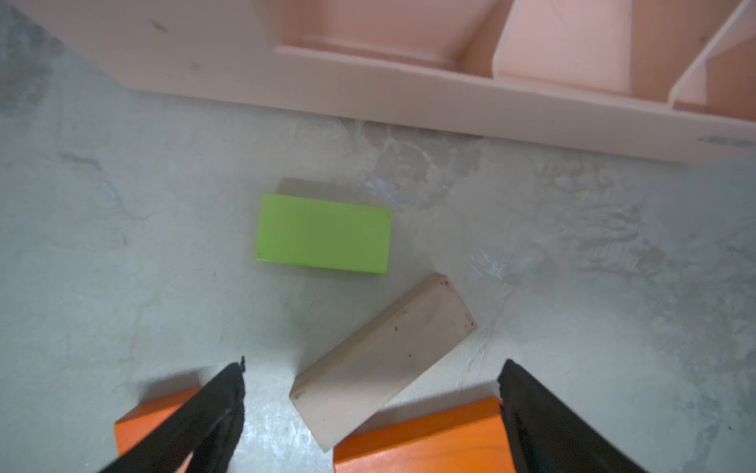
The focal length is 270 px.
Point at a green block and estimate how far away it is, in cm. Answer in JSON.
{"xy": [319, 233], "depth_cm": 12.2}
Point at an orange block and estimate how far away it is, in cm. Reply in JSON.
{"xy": [450, 440], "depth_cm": 12.9}
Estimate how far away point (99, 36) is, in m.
0.090
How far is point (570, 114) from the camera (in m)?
0.118
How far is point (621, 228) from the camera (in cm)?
16.0
